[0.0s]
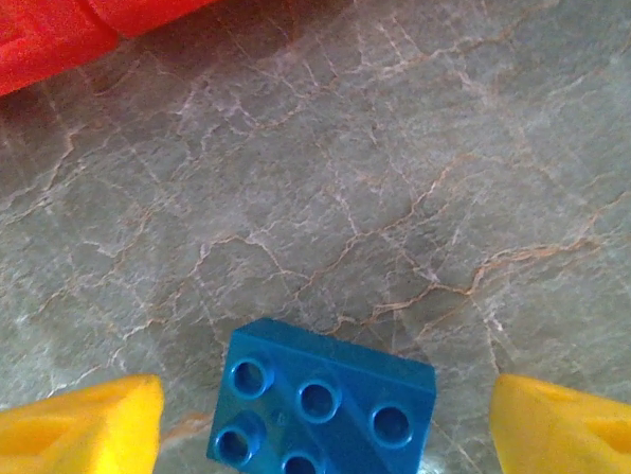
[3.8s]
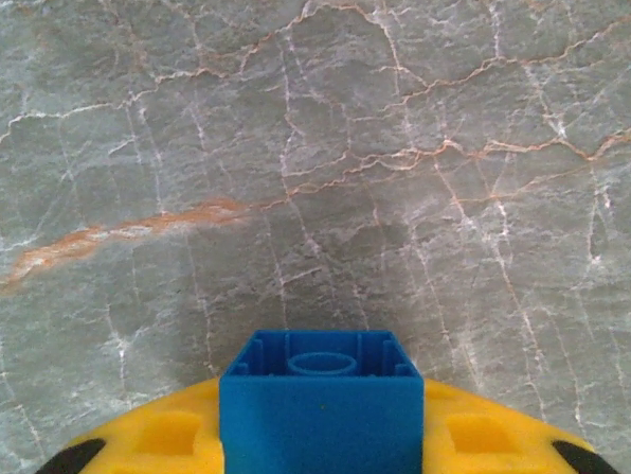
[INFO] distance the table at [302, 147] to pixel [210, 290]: 0.039m
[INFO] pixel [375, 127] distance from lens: 0.094m
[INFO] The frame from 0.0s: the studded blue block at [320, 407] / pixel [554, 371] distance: 0.056m
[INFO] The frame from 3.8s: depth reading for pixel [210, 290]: 0.095m
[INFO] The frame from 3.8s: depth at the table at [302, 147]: 0.094m
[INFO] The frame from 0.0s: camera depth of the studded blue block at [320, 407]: 0.089m
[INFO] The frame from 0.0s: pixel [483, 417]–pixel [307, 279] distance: 0.056m
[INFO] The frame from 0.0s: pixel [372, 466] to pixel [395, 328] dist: 0.033m
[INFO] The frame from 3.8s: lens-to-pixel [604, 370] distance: 0.093m
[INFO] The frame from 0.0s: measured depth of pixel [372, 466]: 0.086m
